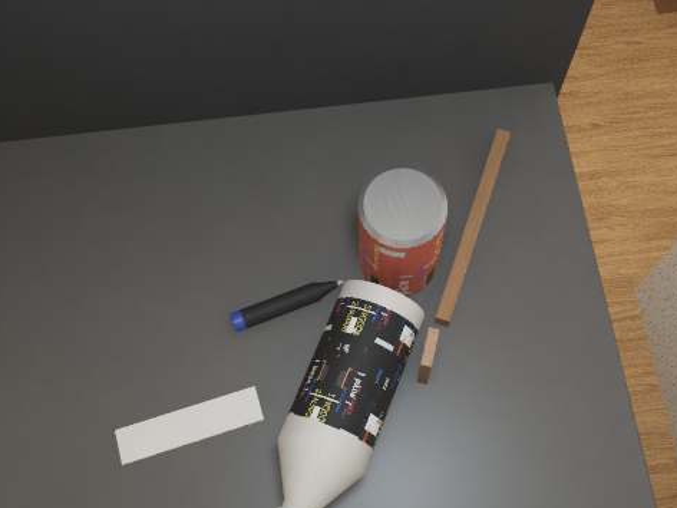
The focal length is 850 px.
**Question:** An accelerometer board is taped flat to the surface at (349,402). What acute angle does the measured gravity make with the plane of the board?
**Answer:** 76 deg

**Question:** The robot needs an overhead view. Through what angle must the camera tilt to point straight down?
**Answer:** 21 deg

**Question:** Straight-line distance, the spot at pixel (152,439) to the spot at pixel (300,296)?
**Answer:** 0.161 metres

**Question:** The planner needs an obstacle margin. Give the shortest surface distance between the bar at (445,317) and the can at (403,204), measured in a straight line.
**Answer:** 0.013 metres

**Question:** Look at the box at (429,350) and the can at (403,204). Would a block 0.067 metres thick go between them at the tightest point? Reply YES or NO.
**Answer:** NO

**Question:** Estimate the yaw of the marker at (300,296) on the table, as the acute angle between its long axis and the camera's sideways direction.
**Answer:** 21 deg

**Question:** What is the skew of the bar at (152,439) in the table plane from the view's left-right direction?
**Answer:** 17 deg

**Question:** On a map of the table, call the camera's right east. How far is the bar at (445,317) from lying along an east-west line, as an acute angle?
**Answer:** 70 deg

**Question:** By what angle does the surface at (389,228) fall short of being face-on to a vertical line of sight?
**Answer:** 1 deg

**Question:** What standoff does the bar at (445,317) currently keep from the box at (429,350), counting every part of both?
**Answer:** 0.022 metres

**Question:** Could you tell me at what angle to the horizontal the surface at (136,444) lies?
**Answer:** 0 deg

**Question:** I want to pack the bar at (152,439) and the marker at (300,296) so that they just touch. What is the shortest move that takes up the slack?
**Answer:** 0.047 metres

